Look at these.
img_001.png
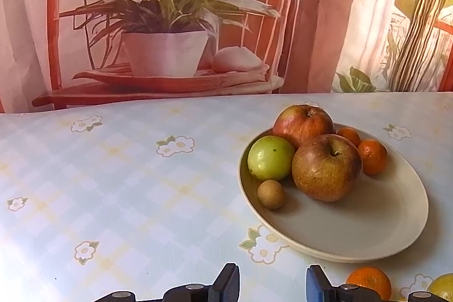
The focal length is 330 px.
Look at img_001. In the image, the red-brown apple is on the right.
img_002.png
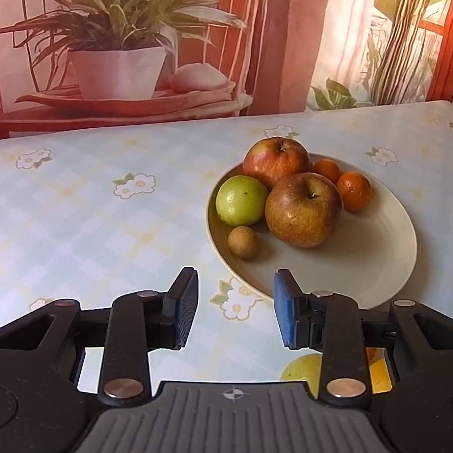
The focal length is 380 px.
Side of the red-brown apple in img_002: right.
